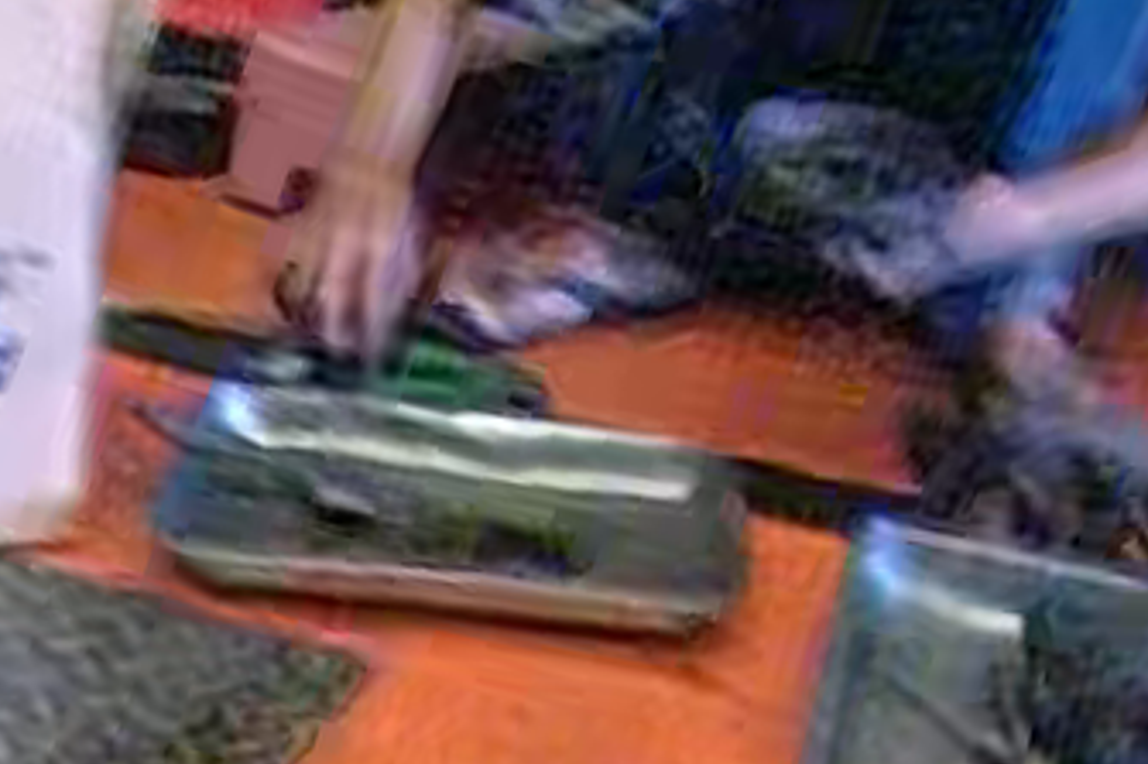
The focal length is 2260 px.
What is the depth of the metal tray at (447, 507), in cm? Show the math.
Opposite edges: (160, 473), (746, 540)
Real size ≈ 36.4 cm
Size in the image = √((746 - 160)² + (540 - 473)²) = 590 px
Depth = focal length × real size / size in the image = 2260 × 36.4 / 590 = 139.4 cm
